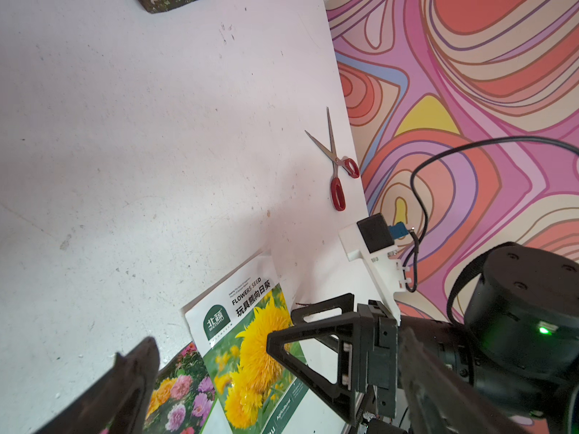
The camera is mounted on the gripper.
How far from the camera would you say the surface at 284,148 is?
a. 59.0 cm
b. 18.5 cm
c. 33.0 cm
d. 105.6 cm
c
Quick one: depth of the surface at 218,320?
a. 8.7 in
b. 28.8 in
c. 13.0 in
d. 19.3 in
a
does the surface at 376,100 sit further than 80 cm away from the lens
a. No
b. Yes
a
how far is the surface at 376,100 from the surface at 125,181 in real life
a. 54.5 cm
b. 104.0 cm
a
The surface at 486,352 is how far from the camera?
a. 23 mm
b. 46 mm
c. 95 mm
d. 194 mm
d
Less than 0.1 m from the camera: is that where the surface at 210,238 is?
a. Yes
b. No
b
